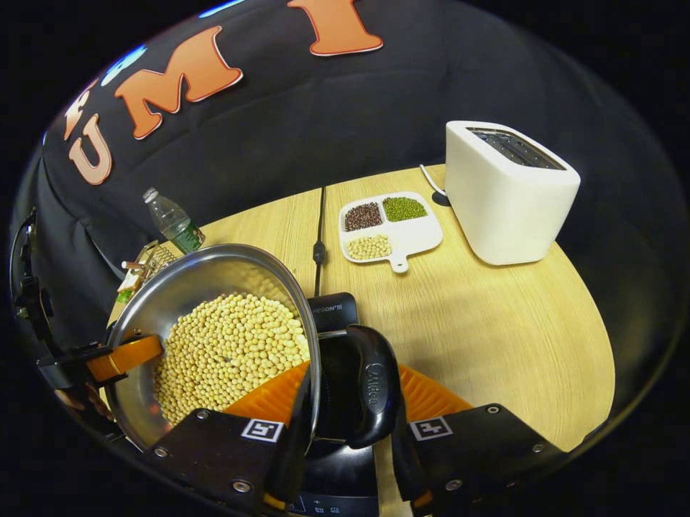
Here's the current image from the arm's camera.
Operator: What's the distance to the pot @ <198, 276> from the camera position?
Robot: around 20.1 cm
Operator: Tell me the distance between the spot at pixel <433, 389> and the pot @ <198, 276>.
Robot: around 22.9 cm
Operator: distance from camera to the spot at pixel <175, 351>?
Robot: around 17.4 cm
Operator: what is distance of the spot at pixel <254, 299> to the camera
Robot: around 20.4 cm
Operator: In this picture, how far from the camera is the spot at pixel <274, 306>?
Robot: around 19.6 cm
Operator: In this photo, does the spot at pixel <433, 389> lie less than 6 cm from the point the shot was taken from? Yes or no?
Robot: no
